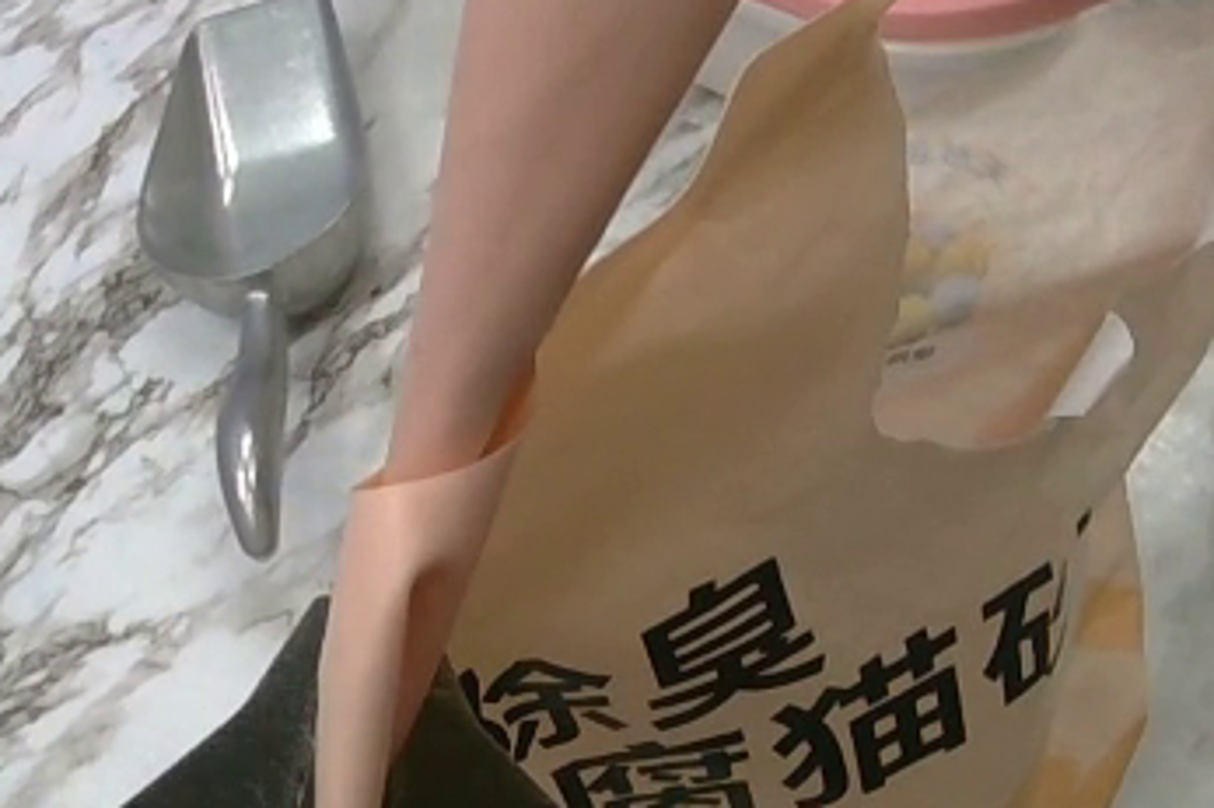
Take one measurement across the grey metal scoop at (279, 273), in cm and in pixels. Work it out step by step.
Physical span ≈ 6.3 cm
Edge pixels: (160, 268), (348, 277)
Apparent span = √((348 − 160)² + (277 − 268)²) = 188 px
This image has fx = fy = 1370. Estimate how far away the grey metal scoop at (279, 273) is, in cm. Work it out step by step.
Distance from the camera = focal length × physical span ÷ apparent span = 1370 × 6.3 ÷ 188 = 45.9 cm
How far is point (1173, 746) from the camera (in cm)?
32.6
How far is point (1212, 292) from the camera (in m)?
0.190
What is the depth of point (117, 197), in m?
0.525
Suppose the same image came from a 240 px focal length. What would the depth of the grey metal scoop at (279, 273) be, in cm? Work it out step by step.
Distance from the camera = focal length × physical span ÷ apparent span = 240 × 6.3 ÷ 188 = 8.0 cm
